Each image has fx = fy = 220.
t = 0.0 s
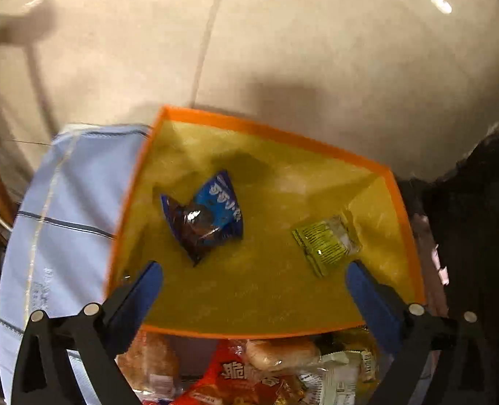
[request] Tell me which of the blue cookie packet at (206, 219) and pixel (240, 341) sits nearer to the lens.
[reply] pixel (240, 341)
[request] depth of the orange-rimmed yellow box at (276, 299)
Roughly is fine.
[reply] 26 centimetres
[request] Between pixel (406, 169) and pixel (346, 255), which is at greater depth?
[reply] pixel (406, 169)
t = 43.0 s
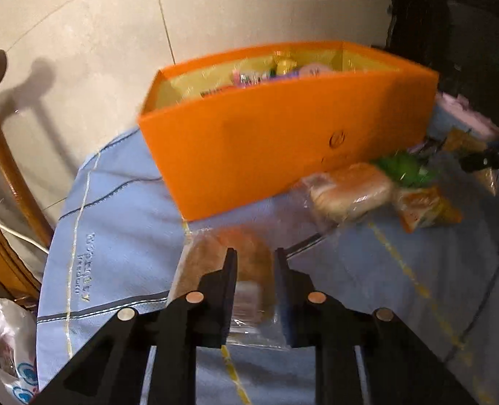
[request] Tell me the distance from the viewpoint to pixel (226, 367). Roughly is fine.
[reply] 13 centimetres
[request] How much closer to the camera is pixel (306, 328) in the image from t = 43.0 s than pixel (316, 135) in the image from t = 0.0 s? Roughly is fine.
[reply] 27 centimetres
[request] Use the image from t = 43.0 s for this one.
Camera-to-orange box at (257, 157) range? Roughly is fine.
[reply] 18 centimetres
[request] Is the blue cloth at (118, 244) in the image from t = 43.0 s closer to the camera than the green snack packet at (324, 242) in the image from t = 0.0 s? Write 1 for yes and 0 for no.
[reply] 1
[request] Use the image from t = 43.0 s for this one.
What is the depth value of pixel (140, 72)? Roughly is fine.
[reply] 32 centimetres
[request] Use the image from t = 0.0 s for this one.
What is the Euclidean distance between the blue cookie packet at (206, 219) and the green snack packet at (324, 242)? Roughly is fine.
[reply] 18 centimetres
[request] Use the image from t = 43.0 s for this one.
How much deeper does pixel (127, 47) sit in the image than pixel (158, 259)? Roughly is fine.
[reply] 8 centimetres
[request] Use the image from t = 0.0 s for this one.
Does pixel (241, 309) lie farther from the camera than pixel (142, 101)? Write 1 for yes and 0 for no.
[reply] 0
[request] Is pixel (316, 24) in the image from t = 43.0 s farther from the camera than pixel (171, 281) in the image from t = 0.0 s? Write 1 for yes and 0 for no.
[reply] 1
